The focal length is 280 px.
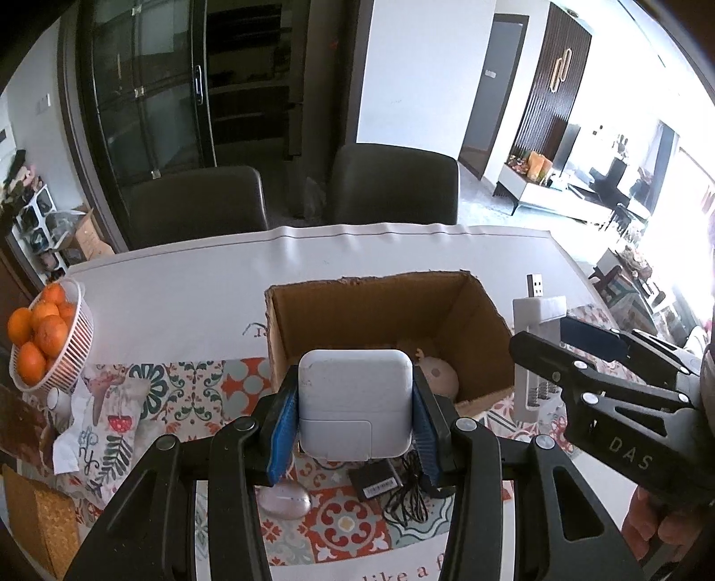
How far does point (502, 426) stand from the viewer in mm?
336

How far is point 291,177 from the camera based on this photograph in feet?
4.956

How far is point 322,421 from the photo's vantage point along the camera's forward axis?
3.81 inches

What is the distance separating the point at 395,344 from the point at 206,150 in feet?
4.451

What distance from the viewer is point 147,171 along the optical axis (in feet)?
3.519

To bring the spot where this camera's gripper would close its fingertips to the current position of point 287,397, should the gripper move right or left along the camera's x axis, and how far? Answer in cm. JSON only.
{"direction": "left", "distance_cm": 2.4}

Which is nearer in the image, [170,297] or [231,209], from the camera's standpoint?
[170,297]

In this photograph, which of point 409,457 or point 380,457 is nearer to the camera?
point 380,457

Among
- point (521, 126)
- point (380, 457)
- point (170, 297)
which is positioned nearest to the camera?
point (380, 457)

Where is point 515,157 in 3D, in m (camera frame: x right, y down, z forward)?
(1.549, -1.412, 2.044)

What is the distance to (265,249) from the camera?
51.5 centimetres

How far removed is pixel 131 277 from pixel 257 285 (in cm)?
30.2

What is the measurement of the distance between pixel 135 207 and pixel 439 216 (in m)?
0.834

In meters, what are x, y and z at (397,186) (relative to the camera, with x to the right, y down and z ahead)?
(0.120, -0.324, 0.705)

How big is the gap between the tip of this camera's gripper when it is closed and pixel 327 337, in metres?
0.219

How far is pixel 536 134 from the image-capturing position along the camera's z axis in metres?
1.877

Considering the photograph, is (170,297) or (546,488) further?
(170,297)

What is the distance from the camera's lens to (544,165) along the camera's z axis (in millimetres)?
1818

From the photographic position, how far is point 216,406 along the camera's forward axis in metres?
0.320

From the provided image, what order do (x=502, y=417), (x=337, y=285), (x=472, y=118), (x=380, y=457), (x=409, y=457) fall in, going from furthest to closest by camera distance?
(x=472, y=118) > (x=502, y=417) > (x=409, y=457) > (x=337, y=285) > (x=380, y=457)

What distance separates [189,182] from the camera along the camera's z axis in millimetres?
492

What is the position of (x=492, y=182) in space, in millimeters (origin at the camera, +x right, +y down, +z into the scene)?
(1460, -1282, 2437)

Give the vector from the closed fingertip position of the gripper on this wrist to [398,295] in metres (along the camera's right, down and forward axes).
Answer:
(0.050, -0.044, 0.176)

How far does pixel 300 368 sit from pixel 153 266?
551 mm

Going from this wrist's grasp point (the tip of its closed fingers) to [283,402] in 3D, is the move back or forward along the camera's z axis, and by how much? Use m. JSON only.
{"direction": "back", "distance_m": 0.039}

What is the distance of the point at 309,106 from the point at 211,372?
1384 millimetres

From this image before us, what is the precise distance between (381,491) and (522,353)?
0.231 metres
